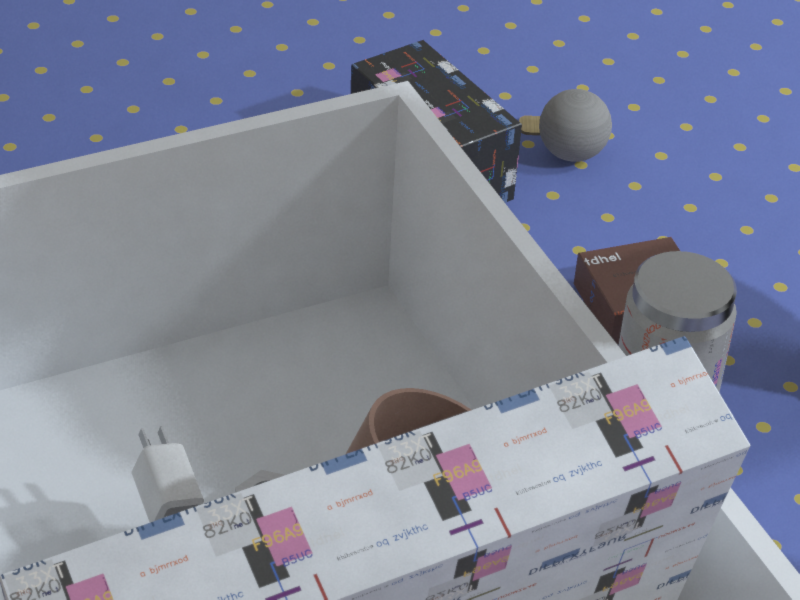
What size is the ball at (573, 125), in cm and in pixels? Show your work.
Physical size ≈ 5.5 cm
Endpoints: (549, 150), (600, 99)
Size in pixels = √((600 − 549)² + (150 − 99)²) = 72 px
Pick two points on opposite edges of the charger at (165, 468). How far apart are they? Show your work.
Physical size ≈ 3.5 cm
Endpoints: (134, 480), (188, 460)
Size in pixels = √((188 − 134)² + (480 − 460)²) = 58 px
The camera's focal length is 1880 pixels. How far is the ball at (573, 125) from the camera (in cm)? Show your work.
Depth = focal length × physical size ÷ size in pixels = 1880 × 5.5 ÷ 72 = 143.6 cm
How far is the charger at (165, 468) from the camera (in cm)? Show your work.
Depth = focal length × physical size ÷ size in pixels = 1880 × 3.5 ÷ 58 = 113.4 cm
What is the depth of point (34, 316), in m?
1.228
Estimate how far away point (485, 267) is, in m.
1.184
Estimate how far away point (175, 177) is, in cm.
120.6
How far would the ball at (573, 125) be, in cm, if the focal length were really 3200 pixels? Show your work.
Depth = focal length × physical size ÷ size in pixels = 3200 × 5.5 ÷ 72 = 244.4 cm
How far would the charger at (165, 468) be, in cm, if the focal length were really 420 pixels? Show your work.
Depth = focal length × physical size ÷ size in pixels = 420 × 3.5 ÷ 58 = 25.3 cm
